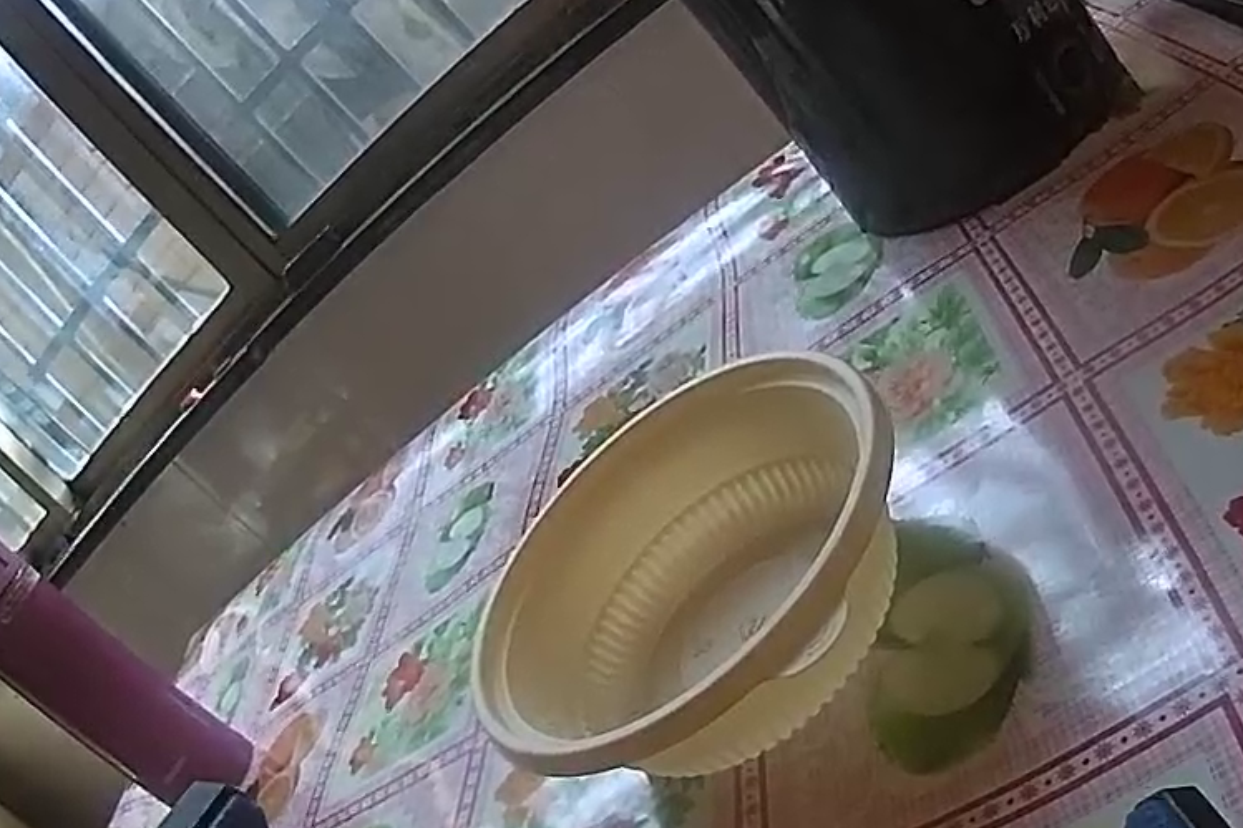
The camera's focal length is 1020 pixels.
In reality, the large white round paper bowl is thirteen centimetres wide.
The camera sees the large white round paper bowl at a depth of thirty-four centimetres.
